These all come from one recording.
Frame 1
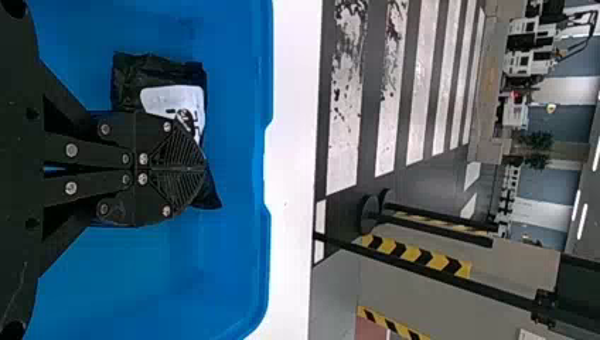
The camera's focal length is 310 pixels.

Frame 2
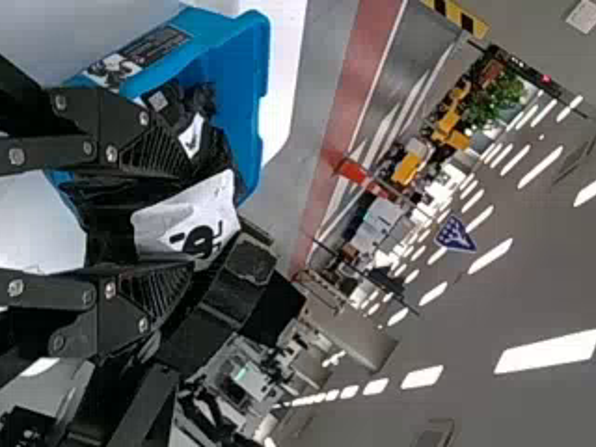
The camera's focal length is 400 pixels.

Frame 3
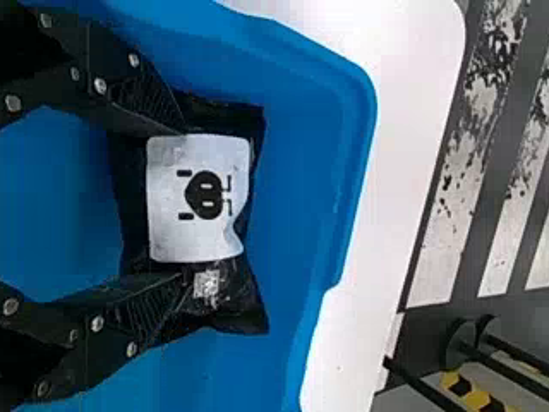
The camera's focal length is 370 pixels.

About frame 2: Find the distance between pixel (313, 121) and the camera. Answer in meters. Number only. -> 3.43
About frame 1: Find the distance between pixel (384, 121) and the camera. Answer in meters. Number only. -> 2.51
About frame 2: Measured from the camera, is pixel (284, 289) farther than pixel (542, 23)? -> Yes.
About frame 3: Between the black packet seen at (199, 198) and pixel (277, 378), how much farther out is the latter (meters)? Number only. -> 0.03
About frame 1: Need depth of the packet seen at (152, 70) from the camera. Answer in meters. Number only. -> 0.23
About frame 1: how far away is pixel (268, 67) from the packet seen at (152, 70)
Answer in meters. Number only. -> 0.09
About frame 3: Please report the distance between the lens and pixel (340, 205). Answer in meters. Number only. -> 0.20
